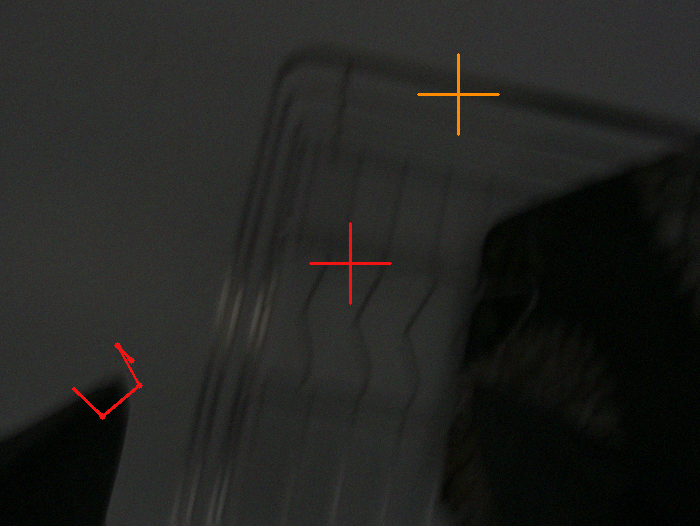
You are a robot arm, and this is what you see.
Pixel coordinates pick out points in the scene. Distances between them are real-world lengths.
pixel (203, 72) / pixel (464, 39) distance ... 0.193 m
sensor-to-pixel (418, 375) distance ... 0.409 m
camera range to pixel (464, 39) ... 0.460 m
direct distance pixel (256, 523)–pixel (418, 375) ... 0.146 m
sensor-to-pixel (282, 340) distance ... 0.406 m
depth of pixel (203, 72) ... 0.435 m
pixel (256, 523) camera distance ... 0.382 m
